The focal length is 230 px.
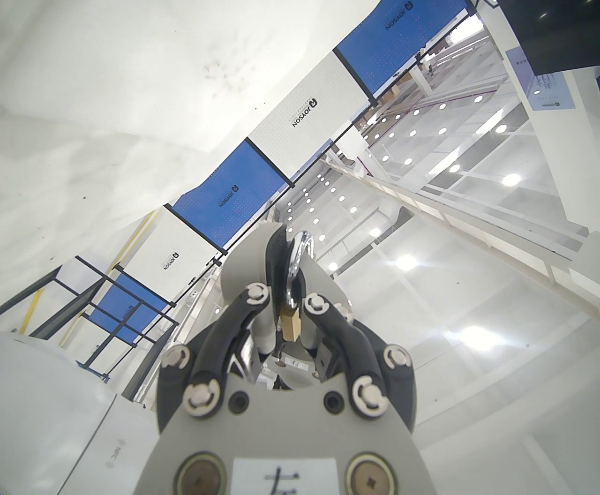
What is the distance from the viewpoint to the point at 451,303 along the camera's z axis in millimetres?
6853

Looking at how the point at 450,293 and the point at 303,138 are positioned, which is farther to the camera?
the point at 450,293

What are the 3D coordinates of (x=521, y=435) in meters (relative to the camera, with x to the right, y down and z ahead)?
(5.117, 4.170, 4.304)

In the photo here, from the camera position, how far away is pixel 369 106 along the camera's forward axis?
2.652 m

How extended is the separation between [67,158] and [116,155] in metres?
0.046

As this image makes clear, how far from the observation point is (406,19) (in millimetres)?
2227

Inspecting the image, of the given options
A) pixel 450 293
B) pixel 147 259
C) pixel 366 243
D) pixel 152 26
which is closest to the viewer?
pixel 152 26

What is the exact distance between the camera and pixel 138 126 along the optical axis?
0.149m

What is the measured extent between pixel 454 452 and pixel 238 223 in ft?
24.092

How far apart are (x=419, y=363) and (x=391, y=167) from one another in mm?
8862

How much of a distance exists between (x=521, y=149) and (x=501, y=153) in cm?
65.5

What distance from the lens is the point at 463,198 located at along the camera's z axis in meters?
7.968

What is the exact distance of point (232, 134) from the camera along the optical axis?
0.418 m

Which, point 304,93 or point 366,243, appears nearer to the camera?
point 304,93

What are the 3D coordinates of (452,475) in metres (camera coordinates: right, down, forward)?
(3.822, 5.396, 4.718)

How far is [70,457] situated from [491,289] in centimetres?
851.4

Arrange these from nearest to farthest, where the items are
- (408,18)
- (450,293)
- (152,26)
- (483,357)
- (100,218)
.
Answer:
(152,26) < (100,218) < (408,18) < (483,357) < (450,293)

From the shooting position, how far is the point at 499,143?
26.232ft

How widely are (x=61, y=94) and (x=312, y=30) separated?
290mm

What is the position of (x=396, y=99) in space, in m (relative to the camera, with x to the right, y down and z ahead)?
(5.945, -8.419, 12.250)

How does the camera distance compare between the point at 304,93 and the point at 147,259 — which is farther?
the point at 147,259

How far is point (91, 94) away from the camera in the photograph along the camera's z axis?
97 millimetres

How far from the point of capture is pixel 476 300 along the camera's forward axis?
6.337m
